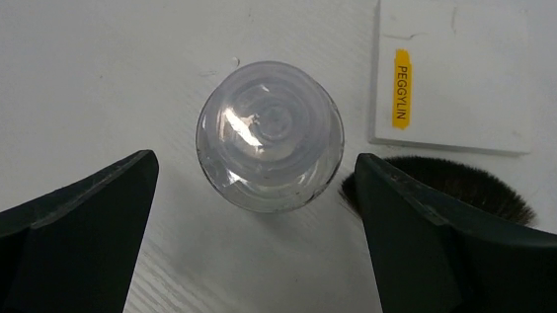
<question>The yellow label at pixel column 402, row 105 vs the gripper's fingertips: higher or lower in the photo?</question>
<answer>In the photo, the yellow label at pixel column 402, row 105 appears higher than the gripper's fingertips.</answer>
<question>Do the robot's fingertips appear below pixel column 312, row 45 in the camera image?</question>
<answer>Yes.</answer>
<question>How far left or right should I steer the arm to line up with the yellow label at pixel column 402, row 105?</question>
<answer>Probably 7.0cm right.</answer>
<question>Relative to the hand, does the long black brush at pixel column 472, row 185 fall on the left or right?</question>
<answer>Should be right.</answer>
